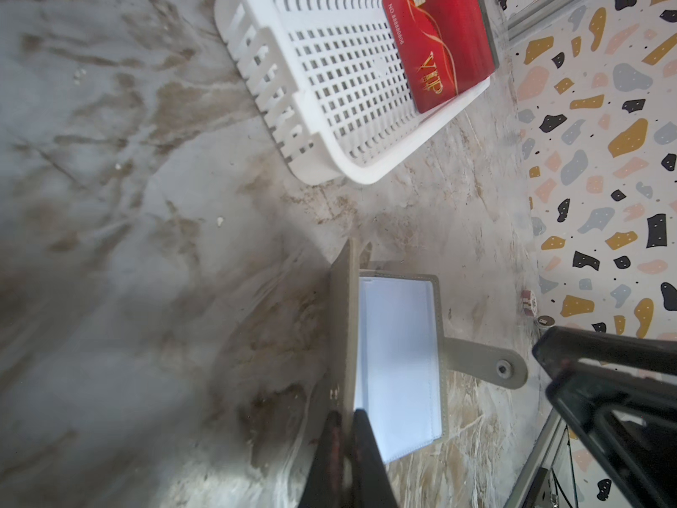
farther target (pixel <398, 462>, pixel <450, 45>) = Pixel <450, 45>
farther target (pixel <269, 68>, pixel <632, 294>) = Pixel <632, 294>
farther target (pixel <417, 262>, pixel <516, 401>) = Pixel <516, 401>
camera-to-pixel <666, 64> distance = 460 millimetres
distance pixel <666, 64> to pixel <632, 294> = 356 millimetres
